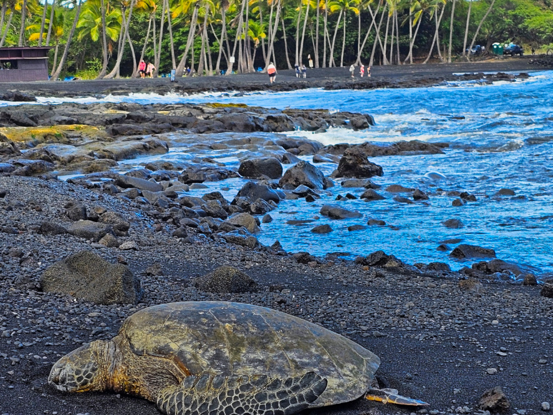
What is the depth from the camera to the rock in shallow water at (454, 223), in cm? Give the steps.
Edge pixels: (441, 223), (463, 223)
Real span parallel to the image plane ~ 34.6 cm
Apparent span = 463 - 441 = 22 px
Focal length ~ 680 px
Distance = focal length * real span / apparent span = 680 * 34.6 / 22 = 1069.5 cm
